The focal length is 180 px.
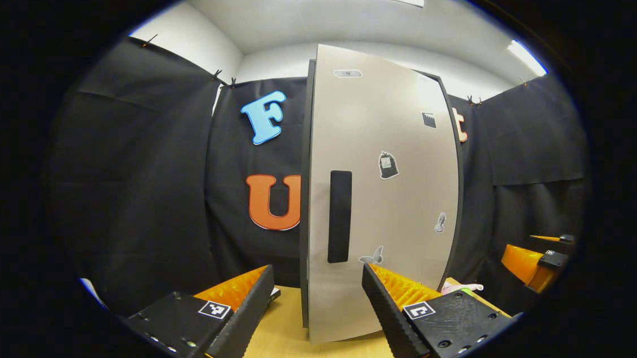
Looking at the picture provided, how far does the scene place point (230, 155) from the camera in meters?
0.837

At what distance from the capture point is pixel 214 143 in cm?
83.0

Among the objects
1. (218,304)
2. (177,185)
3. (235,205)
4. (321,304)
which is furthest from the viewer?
(235,205)

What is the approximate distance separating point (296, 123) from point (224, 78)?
652 millimetres

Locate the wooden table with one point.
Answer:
(286, 332)

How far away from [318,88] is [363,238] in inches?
14.32

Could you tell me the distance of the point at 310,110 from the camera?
351 mm

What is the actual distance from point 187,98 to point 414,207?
1.045 metres

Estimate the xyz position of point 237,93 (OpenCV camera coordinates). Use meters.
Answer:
(-0.499, -0.603, 0.912)

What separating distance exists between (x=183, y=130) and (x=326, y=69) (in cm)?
72.3

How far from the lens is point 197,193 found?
72.9cm

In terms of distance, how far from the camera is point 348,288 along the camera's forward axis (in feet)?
1.038

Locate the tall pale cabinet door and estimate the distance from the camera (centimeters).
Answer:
[381,209], 32.8 centimeters

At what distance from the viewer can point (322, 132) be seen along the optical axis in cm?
33.8

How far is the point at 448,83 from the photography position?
0.875 m

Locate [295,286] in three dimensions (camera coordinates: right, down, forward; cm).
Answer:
(-11.7, 59.8, 73.1)

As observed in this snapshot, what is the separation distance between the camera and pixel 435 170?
336 mm

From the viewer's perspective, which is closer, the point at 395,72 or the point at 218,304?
the point at 218,304

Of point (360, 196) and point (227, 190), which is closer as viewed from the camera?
point (360, 196)
